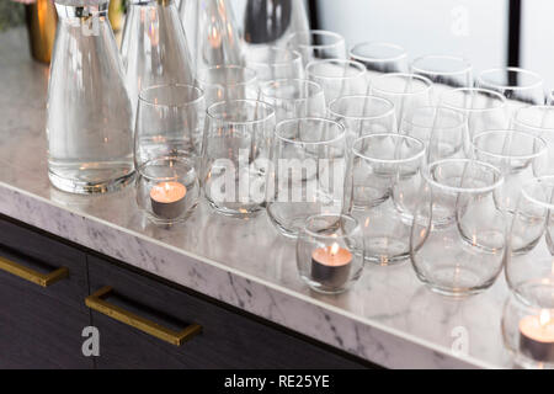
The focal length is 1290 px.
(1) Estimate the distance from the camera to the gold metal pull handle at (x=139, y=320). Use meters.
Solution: 1.230
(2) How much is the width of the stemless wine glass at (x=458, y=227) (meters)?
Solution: 0.077
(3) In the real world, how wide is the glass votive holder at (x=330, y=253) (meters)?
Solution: 0.055
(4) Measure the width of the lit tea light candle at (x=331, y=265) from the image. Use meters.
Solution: 0.036
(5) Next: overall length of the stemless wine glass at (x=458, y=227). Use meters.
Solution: 0.114
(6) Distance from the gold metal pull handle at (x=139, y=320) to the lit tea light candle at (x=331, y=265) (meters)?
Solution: 0.240
